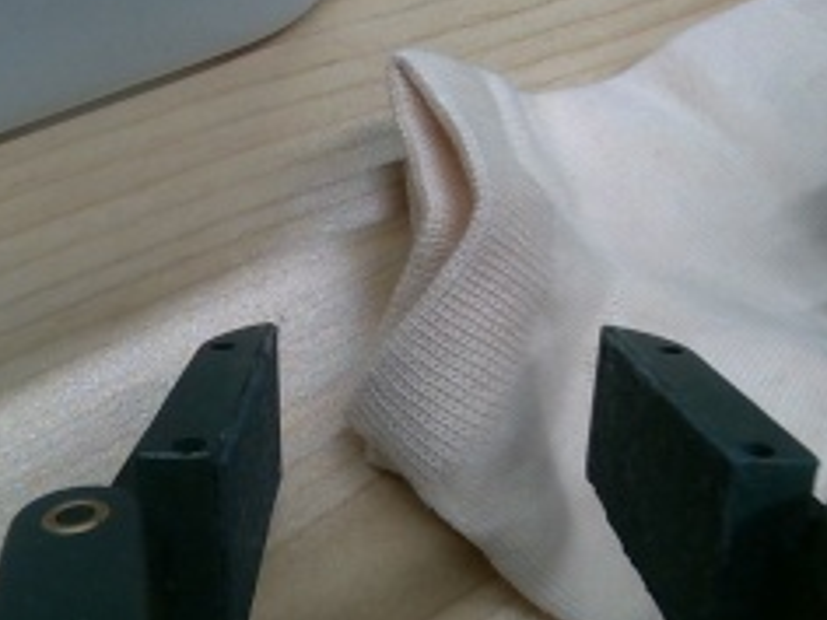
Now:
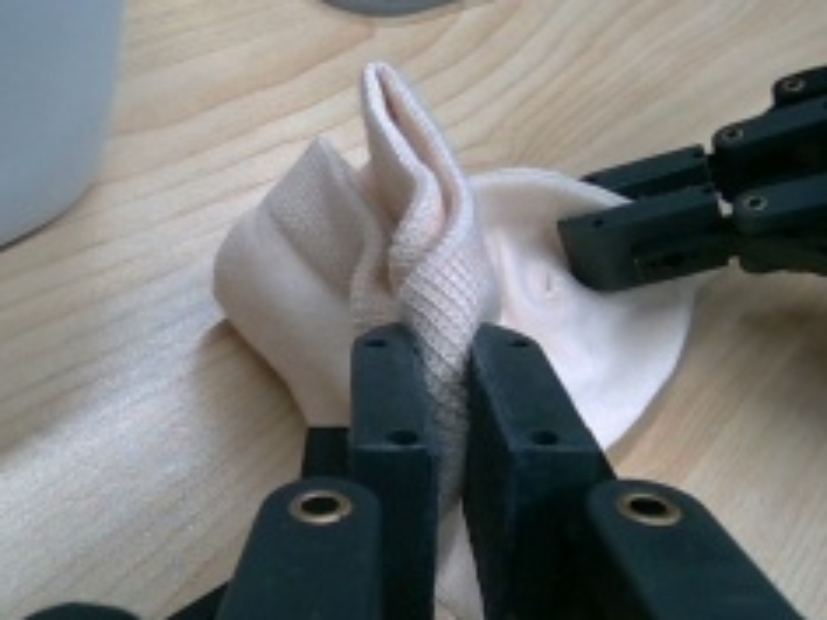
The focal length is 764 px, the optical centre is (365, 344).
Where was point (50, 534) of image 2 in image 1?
hidden
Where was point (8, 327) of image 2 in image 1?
[226, 145]
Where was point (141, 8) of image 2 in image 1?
out of view
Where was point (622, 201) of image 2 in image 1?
moved
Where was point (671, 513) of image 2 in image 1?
on the gripper
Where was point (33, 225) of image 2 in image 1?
[259, 34]
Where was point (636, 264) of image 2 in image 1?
moved
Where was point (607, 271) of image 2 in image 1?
moved
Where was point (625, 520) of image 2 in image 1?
on the gripper
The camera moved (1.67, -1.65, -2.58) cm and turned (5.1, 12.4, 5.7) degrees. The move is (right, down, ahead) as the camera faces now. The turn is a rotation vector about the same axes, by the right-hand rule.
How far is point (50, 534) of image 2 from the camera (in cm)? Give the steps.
In image 1: hidden, so can't triangulate
Depth ≈ 13.9 cm
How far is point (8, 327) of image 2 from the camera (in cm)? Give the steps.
In image 1: (226, 145)
Lens distortion: small
Without the rotation = (226, 145) rotated by (-5.1, -12.4, -5.7) degrees = (33, 229)
Shift in y = 229 − 327 = -98 px
Pixels from centre = 229 − 344 = -115 px
Depth = (focal length × move down − pixels from centre × move ahead) ÷ shift = (764 × (-1.65) − (-115) × (-2.58)) ÷ (-98) = (-1260.6 − 296.7) ÷ (-98) = -1557.3 ÷ (-98) = 15.9 cm
